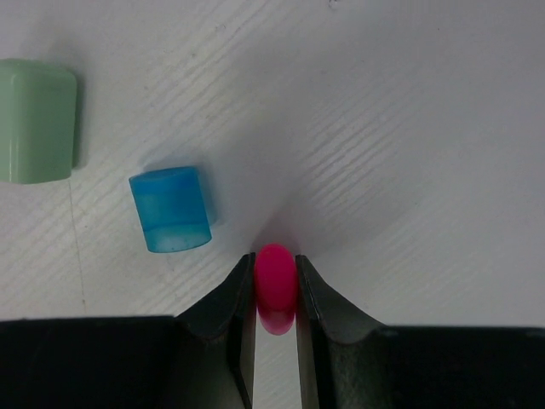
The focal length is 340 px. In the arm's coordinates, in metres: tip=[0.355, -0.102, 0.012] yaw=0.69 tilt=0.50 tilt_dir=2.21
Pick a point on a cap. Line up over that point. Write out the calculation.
Cap: pixel (167, 195)
Where the gripper would land: (276, 250)
Offset right in the image ~ -0.041 m
Offset up in the image ~ 0.030 m
Image right, in the arm's axes = (cos(yaw), sin(yaw)) = (cos(0.69), sin(0.69)) = (0.771, 0.637)
Image up, in the arm's axes = (-sin(yaw), cos(yaw)) = (-0.637, 0.771)
Move = offset right * image right + offset up * image up = -0.041 * (0.771, 0.637) + 0.030 * (-0.637, 0.771) = (-0.051, -0.003) m
Goal = tip + move = (0.355, -0.102) + (-0.051, -0.003) = (0.304, -0.105) m
Length of the move = sqrt((-0.051)**2 + (-0.003)**2) = 0.051 m
Lined up before moving (within 0.02 m)? 0.051 >= 0.02, so no
